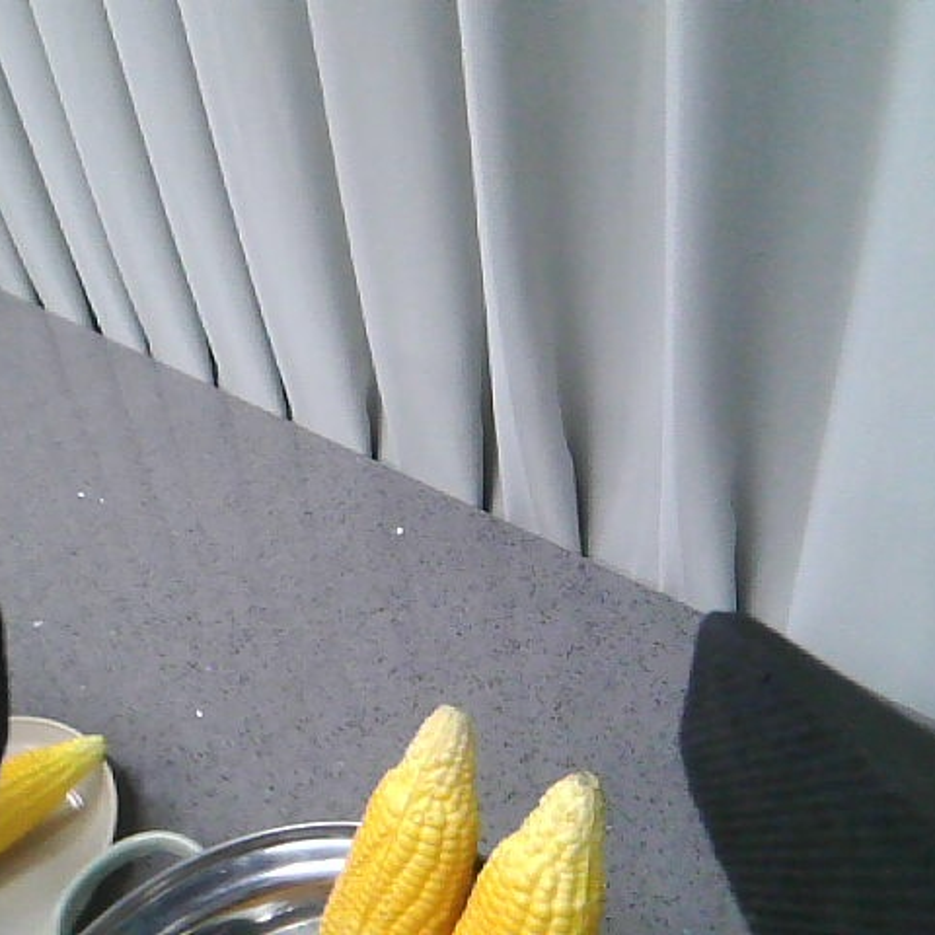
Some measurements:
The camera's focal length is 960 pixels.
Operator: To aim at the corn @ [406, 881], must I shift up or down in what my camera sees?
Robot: Down.
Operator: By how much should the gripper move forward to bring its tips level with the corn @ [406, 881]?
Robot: 6.1 inches.
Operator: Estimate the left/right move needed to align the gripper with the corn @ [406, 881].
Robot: Right: 0.7 inches.
